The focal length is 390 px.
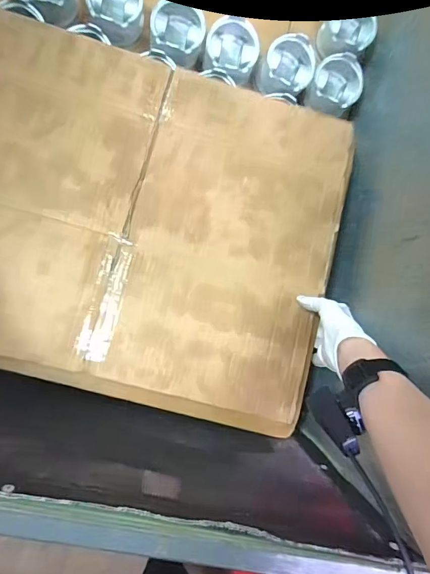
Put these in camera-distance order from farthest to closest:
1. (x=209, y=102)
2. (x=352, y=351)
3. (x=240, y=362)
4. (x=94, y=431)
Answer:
(x=209, y=102) > (x=240, y=362) > (x=94, y=431) > (x=352, y=351)

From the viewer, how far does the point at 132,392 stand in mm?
546

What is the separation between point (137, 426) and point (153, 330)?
0.131 metres

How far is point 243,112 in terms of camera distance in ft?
2.075

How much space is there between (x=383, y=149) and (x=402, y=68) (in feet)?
0.414

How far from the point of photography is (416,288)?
1.508ft

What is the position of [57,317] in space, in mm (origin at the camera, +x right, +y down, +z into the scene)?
(-220, 42, 548)

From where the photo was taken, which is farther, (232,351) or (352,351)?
(232,351)

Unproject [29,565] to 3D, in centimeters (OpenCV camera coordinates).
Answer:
(-43.0, 64.4, 91.0)

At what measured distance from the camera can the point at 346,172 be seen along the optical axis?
0.641 metres

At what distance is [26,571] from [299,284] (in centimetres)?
92.5

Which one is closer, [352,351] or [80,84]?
[352,351]

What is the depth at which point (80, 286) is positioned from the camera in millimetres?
557

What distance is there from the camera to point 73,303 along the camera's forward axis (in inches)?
21.80

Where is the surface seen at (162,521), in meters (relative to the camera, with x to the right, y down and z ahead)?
(-0.040, 0.180, 0.301)

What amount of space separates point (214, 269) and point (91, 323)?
194 mm

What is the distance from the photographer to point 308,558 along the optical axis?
312mm

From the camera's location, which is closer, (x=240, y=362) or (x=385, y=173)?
(x=240, y=362)

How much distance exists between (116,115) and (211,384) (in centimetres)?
42.3

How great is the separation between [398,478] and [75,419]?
0.378 m

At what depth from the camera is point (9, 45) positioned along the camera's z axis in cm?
57.4

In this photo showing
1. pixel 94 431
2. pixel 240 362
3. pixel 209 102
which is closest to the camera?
pixel 94 431

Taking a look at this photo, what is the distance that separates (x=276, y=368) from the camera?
1.895ft
